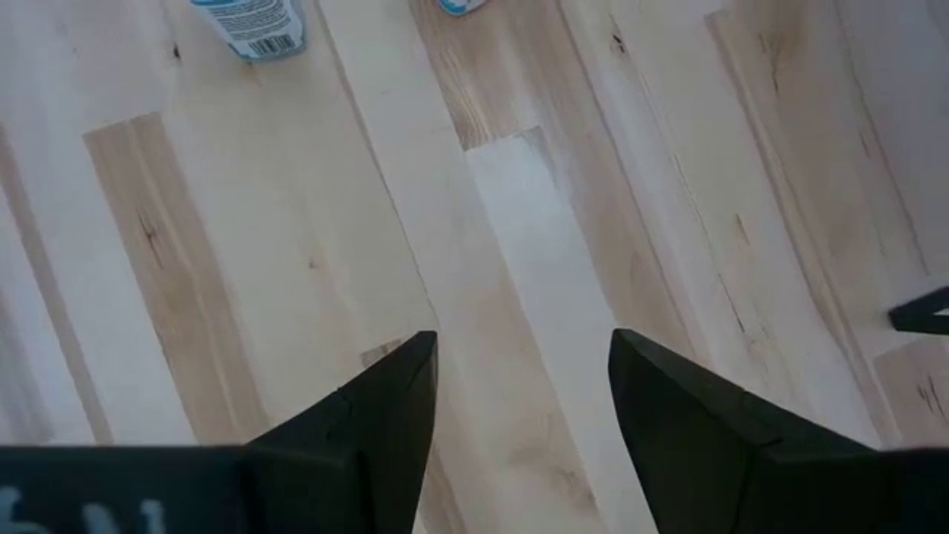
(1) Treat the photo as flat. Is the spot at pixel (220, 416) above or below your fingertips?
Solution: below
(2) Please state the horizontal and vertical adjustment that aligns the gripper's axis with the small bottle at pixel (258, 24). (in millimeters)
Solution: 110 mm left / 84 mm up
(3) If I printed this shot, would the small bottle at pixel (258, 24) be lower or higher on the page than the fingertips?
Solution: higher
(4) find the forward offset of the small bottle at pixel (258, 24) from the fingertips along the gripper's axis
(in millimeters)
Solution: 144 mm
